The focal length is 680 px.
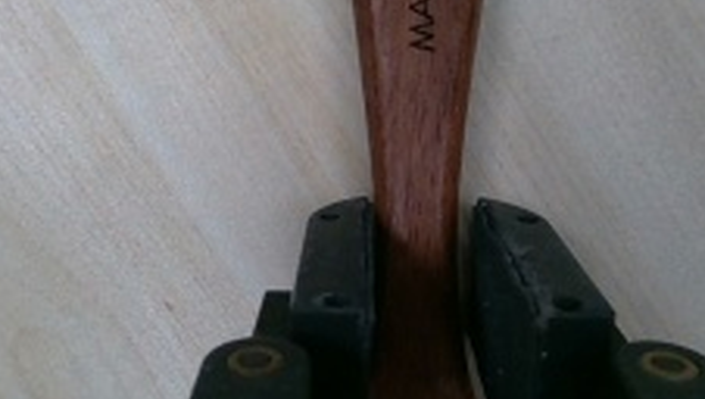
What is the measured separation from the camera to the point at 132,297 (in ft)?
0.376

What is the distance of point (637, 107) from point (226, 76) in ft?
0.225

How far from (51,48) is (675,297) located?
0.370ft

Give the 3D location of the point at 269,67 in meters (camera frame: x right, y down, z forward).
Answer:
(-0.014, -0.022, 0.112)

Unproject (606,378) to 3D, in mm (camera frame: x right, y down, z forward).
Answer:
(26, 18, 68)

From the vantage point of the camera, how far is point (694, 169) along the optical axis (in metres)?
0.114

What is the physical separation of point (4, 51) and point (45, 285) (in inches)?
1.56

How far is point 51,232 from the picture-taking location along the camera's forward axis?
0.114 m

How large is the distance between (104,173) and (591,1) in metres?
0.086

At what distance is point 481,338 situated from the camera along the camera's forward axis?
8.7 centimetres

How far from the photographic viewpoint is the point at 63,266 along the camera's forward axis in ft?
0.375

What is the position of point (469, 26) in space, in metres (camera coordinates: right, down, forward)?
(0.015, -0.022, 0.086)

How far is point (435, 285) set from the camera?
0.293ft

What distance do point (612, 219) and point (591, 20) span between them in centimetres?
3.3

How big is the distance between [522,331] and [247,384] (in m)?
0.030

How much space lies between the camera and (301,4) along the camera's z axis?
112 mm

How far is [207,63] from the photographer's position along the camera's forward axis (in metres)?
0.112

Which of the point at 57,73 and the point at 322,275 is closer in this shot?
the point at 322,275

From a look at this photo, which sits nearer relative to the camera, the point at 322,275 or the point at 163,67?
the point at 322,275

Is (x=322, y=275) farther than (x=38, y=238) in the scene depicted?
No

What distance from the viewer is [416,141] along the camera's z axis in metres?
0.087
